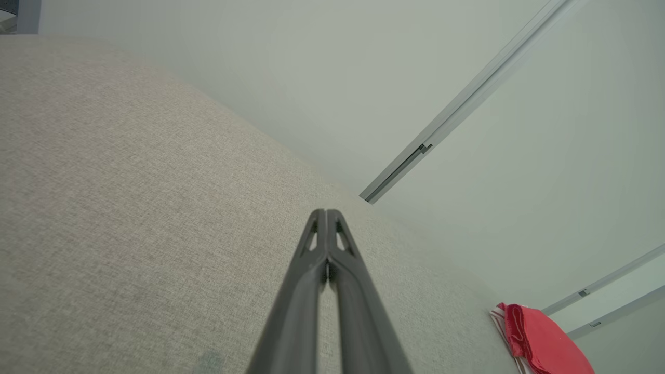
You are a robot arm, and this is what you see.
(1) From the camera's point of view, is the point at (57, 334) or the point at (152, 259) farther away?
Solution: Looks like the point at (152, 259).
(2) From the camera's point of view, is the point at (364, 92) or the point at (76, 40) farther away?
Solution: Looks like the point at (364, 92).
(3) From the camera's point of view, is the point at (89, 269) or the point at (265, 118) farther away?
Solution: Looks like the point at (265, 118).
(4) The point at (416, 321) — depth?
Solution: About 301 millimetres.
